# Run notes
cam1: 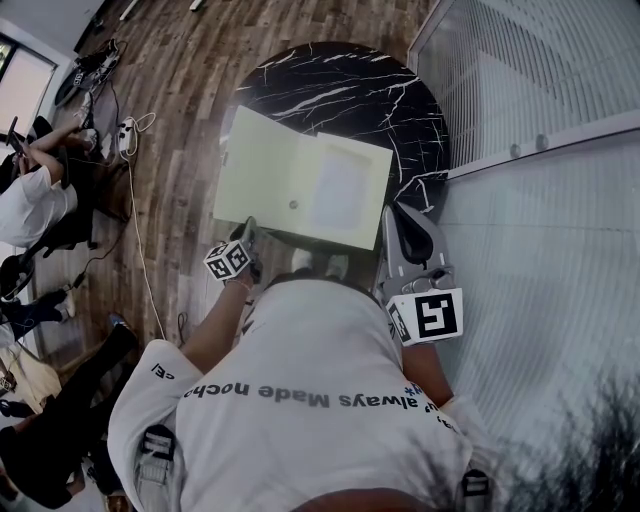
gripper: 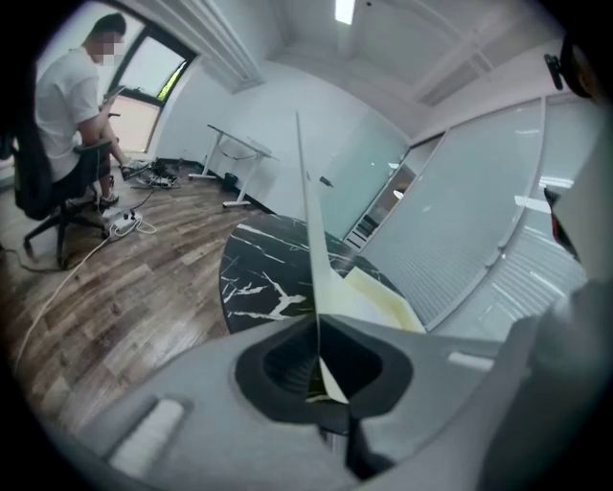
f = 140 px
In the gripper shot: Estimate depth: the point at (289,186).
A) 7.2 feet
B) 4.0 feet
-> A
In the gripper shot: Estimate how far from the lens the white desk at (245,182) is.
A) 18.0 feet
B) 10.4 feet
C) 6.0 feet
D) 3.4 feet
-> C
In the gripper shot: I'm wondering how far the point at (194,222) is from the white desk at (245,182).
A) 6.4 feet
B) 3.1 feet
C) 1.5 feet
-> B
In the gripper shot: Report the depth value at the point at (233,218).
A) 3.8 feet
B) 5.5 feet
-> B
